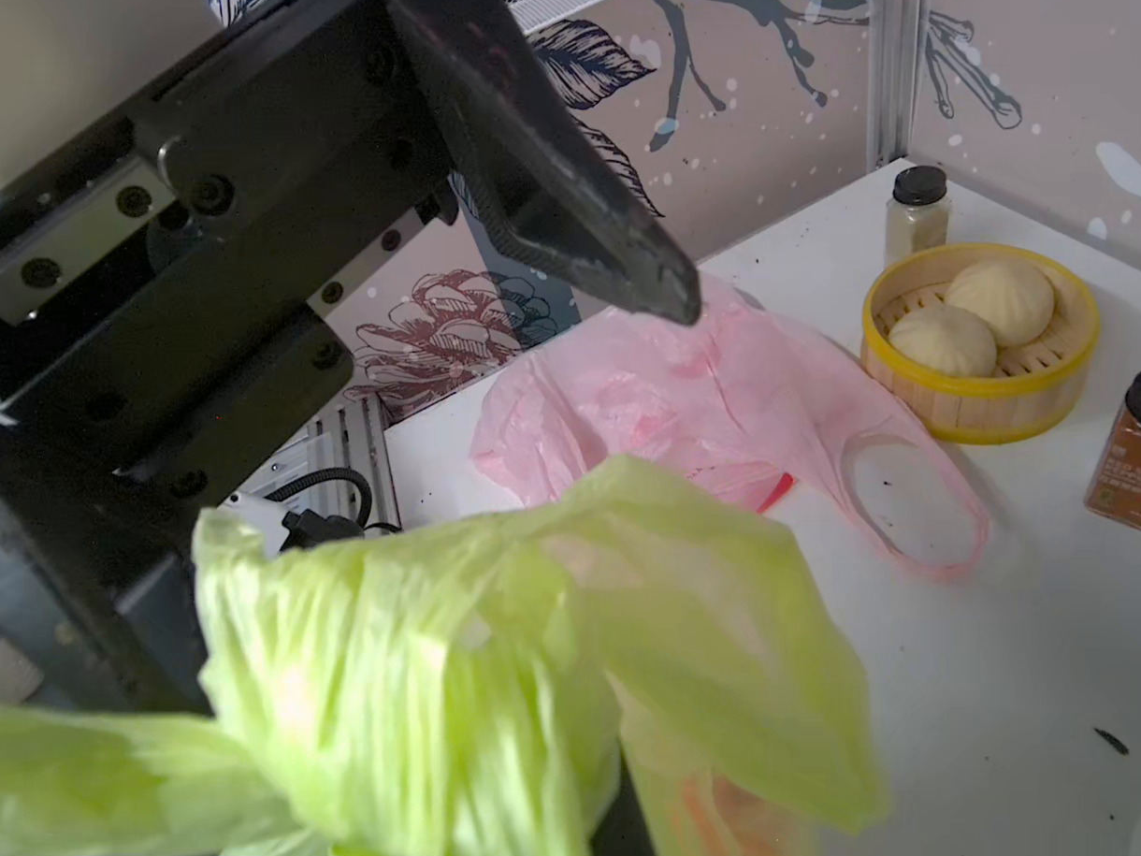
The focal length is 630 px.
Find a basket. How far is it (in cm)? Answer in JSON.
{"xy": [1006, 405], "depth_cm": 46.9}
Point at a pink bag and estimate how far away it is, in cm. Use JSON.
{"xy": [732, 397], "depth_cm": 58.7}
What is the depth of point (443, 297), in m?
0.744
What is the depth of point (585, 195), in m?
0.118
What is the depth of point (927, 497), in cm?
48.5
